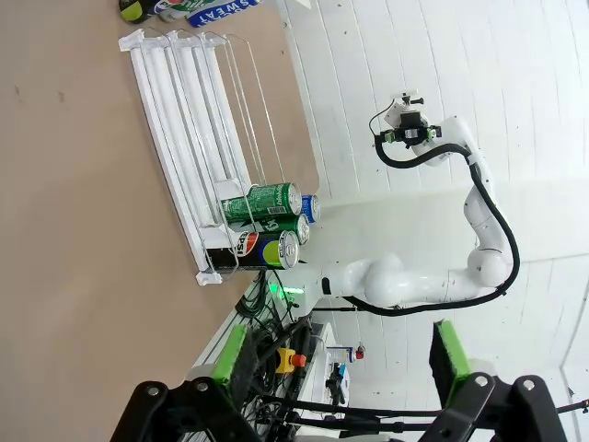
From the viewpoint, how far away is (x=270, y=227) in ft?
1.734

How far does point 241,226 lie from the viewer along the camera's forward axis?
1.799ft

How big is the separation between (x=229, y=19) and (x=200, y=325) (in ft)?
1.991

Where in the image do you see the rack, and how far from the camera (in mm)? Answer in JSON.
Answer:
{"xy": [184, 139], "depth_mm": 469}

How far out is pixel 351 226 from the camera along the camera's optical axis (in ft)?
6.828

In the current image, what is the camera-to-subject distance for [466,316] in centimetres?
201.7

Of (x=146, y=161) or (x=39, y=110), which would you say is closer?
(x=39, y=110)

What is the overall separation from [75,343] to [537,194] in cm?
211.5

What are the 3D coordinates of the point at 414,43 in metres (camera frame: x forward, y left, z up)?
(1.522, -0.642, 0.968)

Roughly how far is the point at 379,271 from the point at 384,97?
1160 mm

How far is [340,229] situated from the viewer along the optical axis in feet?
6.953

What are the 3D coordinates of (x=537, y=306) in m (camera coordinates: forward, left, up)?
(1.790, -1.648, -0.547)

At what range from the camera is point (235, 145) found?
0.607 meters

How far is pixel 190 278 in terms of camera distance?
47.8 cm

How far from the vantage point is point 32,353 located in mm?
231

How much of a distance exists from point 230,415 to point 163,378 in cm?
37.9

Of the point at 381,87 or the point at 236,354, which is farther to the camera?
the point at 381,87

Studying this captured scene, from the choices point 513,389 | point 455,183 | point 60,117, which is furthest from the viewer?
point 455,183
